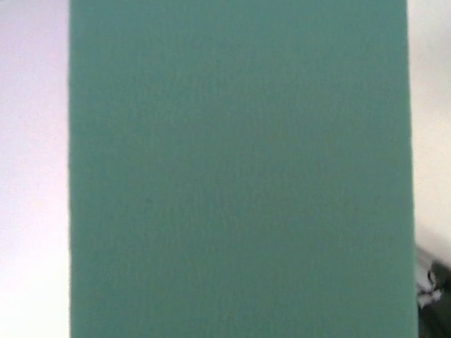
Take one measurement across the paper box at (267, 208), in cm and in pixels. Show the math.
True span ≈ 4.9 cm
Endpoints: (70, 208), (412, 208)
Apparent span = 412 - 70 = 342 px
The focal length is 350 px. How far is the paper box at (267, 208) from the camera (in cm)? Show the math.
Distance from the camera = focal length · true span / apparent span = 350 · 4.9 / 342 = 5.0 cm
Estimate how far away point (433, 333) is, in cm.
47.3
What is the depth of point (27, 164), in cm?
63.0
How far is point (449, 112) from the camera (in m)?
0.358
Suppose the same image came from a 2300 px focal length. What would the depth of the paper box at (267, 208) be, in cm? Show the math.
Distance from the camera = focal length · true span / apparent span = 2300 · 4.9 / 342 = 33.0 cm
